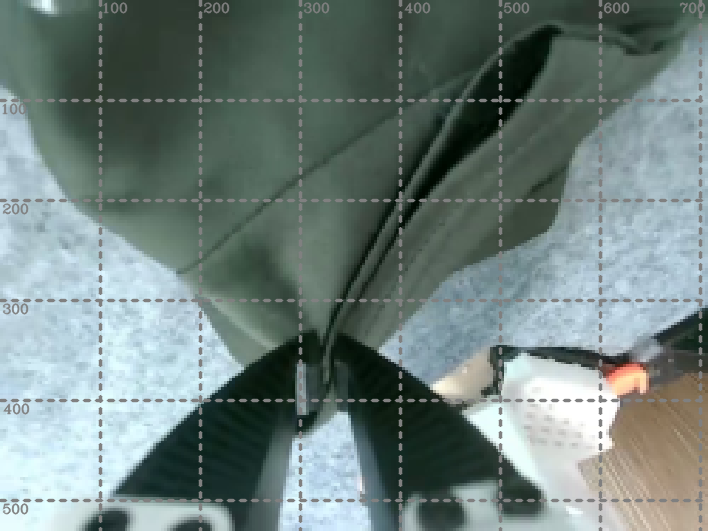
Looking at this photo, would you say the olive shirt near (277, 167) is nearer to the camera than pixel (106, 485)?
Yes

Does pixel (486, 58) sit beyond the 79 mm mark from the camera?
Yes

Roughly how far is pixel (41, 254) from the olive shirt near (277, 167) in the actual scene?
Roughly 75 mm

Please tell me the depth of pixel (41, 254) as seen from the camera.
Roughly 146 mm

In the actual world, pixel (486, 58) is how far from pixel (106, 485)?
Roughly 221 mm

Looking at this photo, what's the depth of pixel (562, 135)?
Roughly 140 mm

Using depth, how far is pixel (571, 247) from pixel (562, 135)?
Roughly 58 mm

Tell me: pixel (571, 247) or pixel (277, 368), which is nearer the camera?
Pixel (277, 368)

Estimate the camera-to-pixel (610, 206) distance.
Roughly 177 mm

